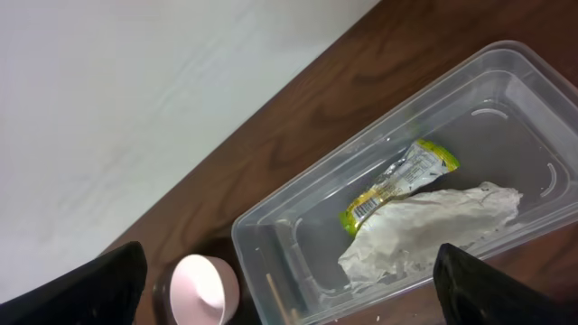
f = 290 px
The snack wrapper @ (x=428, y=162): left or right of the hand? Return JSON. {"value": "right"}
In the approach direction, what's the distance between the fingertips and the snack wrapper @ (x=428, y=162) in cm? Return JSON. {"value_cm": 20.2}
